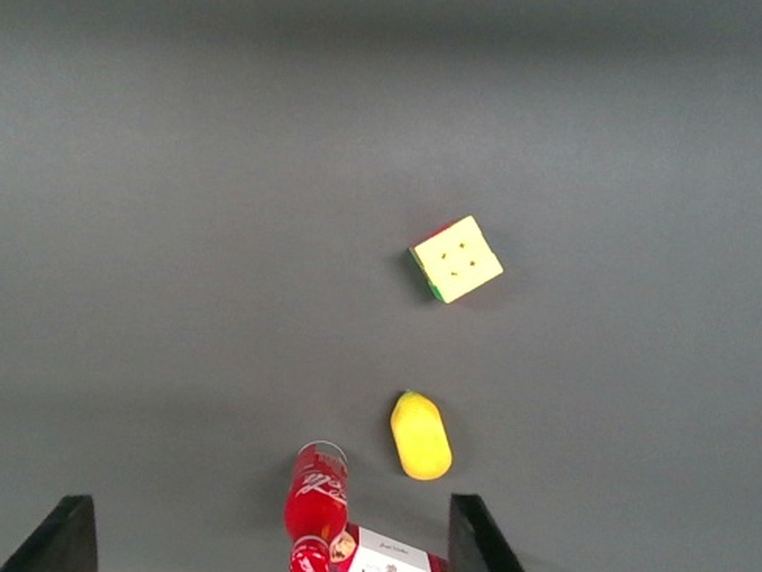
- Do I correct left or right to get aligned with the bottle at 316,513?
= right
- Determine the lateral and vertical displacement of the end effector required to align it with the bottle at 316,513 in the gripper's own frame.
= right: 1.7 centimetres, then down: 14.8 centimetres
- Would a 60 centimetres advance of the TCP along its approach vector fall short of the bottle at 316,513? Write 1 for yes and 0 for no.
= 0
